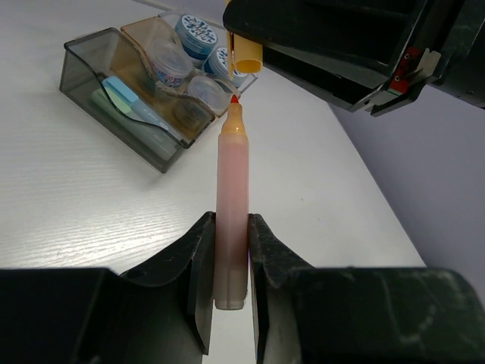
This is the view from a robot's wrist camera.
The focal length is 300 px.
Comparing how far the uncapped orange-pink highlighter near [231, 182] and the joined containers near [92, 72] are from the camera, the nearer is the uncapped orange-pink highlighter.
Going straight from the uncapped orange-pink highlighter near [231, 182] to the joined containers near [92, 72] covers 25 centimeters.
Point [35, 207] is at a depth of 26 centimeters.
